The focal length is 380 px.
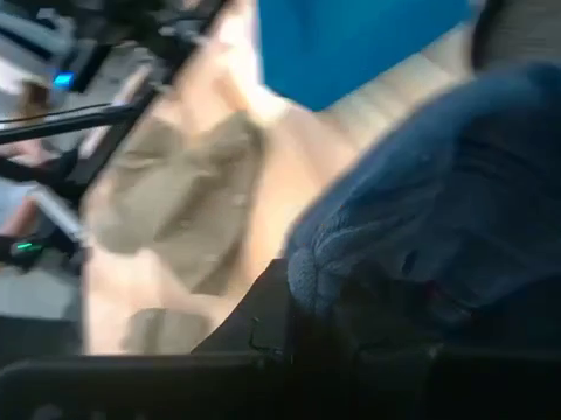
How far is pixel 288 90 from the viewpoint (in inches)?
13.96

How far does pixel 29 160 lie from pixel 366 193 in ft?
2.70

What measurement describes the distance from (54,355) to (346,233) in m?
2.77

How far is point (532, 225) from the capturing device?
149mm

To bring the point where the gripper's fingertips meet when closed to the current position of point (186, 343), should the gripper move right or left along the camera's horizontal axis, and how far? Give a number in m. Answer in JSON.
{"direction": "left", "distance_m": 0.104}

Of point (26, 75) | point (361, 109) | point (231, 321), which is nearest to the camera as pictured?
point (231, 321)

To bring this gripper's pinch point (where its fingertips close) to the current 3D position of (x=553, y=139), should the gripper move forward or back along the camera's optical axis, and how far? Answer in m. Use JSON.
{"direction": "forward", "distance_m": 0.027}

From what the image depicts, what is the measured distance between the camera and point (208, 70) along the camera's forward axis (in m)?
0.59

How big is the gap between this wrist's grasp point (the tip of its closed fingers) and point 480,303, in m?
0.09

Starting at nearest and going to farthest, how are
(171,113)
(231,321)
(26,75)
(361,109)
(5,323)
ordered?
(231,321) → (361,109) → (171,113) → (5,323) → (26,75)

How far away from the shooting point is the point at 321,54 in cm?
32.1

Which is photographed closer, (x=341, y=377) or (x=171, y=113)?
(x=341, y=377)

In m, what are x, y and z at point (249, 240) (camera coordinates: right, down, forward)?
(-0.034, 0.033, 0.404)

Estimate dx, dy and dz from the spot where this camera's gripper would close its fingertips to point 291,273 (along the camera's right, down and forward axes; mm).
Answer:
(-2, -4, -16)

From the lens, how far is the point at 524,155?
138 mm

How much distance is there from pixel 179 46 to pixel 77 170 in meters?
0.37

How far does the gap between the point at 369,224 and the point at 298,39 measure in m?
0.40

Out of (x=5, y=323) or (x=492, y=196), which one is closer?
(x=492, y=196)

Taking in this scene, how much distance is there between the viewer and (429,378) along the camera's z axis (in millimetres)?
43

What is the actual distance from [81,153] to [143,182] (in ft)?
1.55

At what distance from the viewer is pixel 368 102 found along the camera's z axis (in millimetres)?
360

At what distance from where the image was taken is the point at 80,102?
1022 millimetres

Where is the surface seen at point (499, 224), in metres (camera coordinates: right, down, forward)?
(0.082, 0.006, 0.146)

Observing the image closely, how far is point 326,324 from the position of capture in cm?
7.9

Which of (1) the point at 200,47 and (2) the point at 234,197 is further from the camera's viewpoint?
(1) the point at 200,47

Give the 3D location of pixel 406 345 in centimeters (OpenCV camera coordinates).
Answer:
(2.0, 2.2, 6.1)

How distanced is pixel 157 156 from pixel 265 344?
1.798 ft
